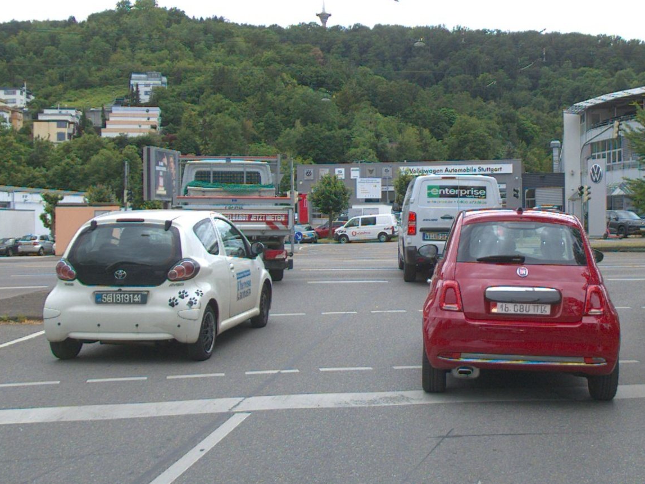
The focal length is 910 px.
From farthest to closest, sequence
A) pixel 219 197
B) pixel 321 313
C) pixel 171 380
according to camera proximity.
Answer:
1. pixel 219 197
2. pixel 321 313
3. pixel 171 380

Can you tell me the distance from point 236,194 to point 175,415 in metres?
11.1

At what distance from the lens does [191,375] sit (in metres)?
8.53

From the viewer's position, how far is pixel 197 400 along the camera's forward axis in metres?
7.36

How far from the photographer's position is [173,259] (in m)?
8.62

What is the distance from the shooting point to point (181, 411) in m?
6.96

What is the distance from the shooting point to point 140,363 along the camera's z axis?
30.3ft

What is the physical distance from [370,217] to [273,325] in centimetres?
5614

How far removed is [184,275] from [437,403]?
9.45ft

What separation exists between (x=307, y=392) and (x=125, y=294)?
2150 mm

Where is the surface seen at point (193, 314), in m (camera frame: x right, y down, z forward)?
(-1.19, 0.64, 8.59)

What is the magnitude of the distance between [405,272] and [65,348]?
1139 cm

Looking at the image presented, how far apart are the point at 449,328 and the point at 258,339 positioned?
4067 mm

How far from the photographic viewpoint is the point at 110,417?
6.86 m

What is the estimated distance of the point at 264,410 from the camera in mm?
7068

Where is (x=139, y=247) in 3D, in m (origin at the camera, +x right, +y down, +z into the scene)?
(-1.95, 0.04, 9.93)

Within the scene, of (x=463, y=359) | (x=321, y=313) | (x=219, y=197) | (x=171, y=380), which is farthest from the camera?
(x=219, y=197)

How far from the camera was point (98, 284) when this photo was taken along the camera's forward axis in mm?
8715

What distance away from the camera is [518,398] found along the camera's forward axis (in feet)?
23.9

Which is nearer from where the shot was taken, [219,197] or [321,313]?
[321,313]

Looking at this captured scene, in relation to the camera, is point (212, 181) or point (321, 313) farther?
point (212, 181)

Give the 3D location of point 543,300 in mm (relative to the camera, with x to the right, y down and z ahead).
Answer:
(1675, 427, 6816)

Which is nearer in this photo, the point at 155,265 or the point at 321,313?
the point at 155,265
